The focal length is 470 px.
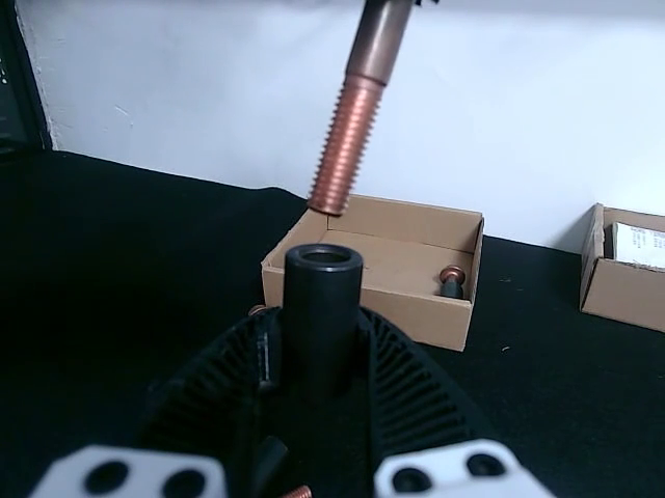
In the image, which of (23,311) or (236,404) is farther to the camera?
(23,311)

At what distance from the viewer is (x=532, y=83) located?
40.6cm

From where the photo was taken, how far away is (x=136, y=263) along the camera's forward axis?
428mm

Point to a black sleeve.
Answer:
(324, 291)

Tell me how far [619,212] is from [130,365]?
16.27 inches

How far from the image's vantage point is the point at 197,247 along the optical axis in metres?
0.452

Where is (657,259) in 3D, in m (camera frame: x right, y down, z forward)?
(0.265, 0.014, 0.379)

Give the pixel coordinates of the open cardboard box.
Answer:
(367,286)

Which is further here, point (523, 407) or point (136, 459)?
point (523, 407)

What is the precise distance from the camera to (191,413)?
0.088 meters

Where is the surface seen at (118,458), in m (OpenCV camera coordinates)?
(-0.032, 0.033, 0.073)

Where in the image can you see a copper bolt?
(348,135)

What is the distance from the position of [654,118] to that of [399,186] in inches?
8.74

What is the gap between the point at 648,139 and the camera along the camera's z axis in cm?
38.5

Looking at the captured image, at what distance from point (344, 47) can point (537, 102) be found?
0.597 ft

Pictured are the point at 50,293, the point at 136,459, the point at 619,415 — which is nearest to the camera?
the point at 136,459

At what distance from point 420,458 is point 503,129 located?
1.327 ft

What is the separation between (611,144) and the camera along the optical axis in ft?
1.308

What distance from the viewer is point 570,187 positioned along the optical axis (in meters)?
0.426

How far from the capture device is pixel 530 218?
0.453m
